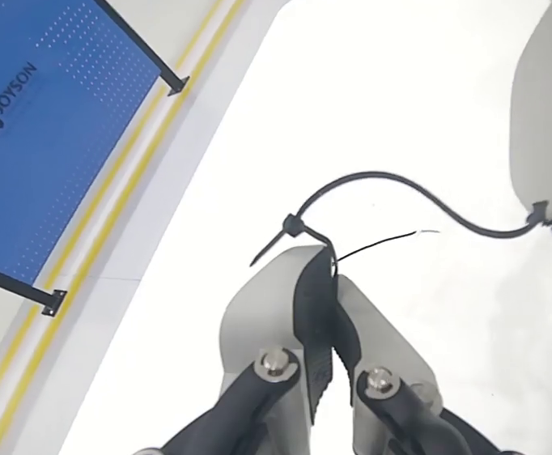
further back: the spot at pixel 513,222 or the spot at pixel 99,158: spot at pixel 99,158
measured depth of the spot at pixel 542,127 (inches): 2.8
depth to the spot at pixel 39,205 (inches): 79.4
